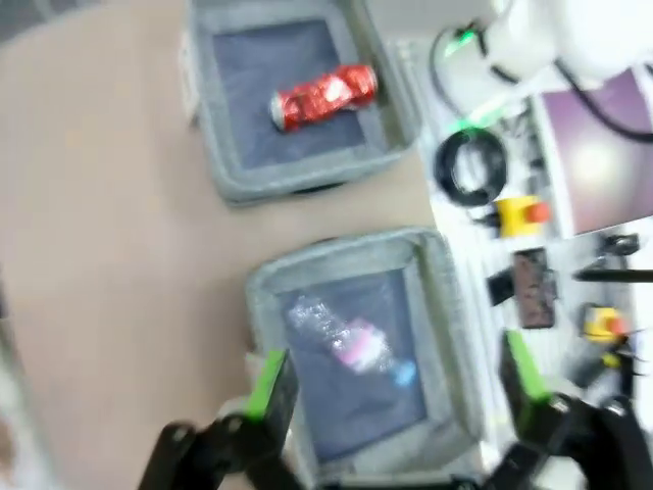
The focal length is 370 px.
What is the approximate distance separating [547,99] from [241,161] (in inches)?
25.98

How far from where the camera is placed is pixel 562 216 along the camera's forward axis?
2.156ft

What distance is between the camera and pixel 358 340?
397 millimetres

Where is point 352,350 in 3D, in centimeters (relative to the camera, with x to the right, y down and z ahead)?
(2.9, 10.9, 39.4)

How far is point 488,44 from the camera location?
48.5 cm

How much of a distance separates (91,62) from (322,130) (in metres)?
0.342

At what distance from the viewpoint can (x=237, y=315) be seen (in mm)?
420

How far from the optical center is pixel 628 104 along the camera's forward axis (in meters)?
0.650

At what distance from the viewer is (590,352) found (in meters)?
0.711

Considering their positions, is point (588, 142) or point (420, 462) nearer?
point (420, 462)

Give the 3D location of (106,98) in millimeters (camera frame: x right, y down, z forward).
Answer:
(-286, -198, 395)

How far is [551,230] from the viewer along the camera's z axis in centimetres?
70.0

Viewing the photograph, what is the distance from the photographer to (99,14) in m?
0.392

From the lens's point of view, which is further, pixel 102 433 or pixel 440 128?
pixel 440 128

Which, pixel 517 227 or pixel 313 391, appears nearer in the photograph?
pixel 313 391

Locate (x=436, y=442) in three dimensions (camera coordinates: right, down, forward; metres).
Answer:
(0.145, 0.253, 0.429)

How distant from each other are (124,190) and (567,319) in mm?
877

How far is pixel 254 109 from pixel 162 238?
0.192 metres

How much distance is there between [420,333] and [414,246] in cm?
11.4

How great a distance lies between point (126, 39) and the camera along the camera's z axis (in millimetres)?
402

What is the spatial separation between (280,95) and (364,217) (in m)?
0.182
